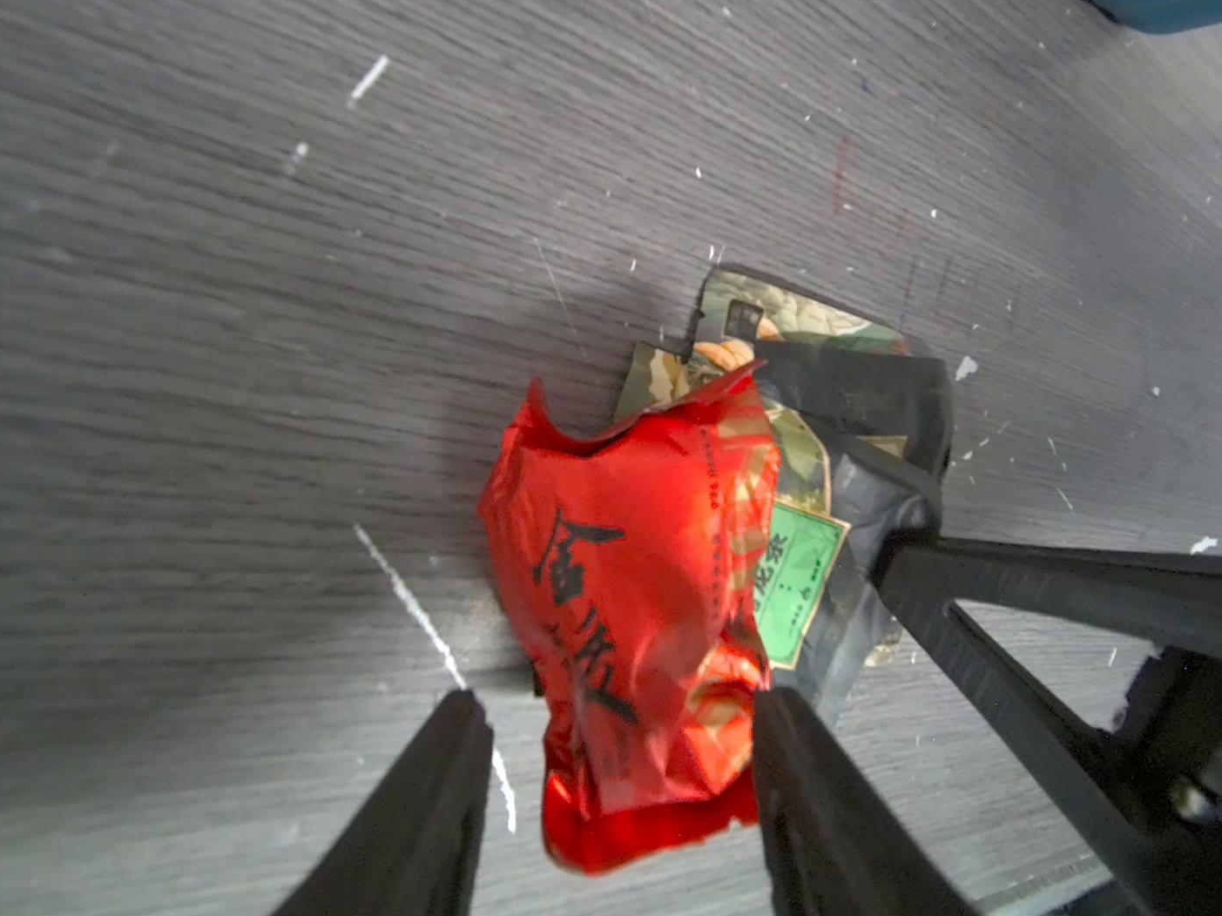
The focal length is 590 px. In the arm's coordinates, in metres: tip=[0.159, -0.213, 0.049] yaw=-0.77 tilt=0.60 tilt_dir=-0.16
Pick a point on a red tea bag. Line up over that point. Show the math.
Red tea bag: pixel (619, 580)
Spot straight below the gripper: (605, 729)
Error right in the image ~ 0.002 m
Error up in the image ~ 0.023 m
Image right, in the arm's axes = (cos(yaw), sin(yaw)) = (cos(-0.77), sin(-0.77)) = (0.718, -0.696)
Image up, in the arm's axes = (-sin(yaw), cos(yaw)) = (0.696, 0.718)
Move = error right * image right + error up * image up = 0.002 * (0.718, -0.696) + 0.023 * (0.696, 0.718) = (0.017, 0.015) m
New position = tip + move = (0.159, -0.213) + (0.017, 0.015) = (0.176, -0.198) m
Length of the move = sqrt(0.017**2 + 0.015**2) = 0.023 m
Already lined up (within 0.02 m)? 0.023 >= 0.02, so no
